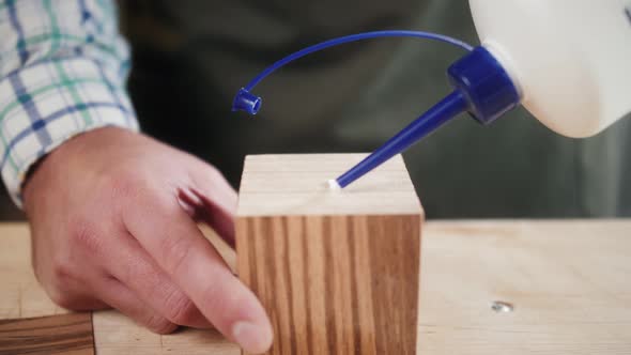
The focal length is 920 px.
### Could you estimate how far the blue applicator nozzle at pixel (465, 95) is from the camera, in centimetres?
~42.3 centimetres

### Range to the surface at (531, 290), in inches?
~21.3 inches

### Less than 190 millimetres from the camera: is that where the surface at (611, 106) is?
no

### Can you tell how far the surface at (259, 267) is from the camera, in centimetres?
~43.2 centimetres

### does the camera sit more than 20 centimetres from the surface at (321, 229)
yes

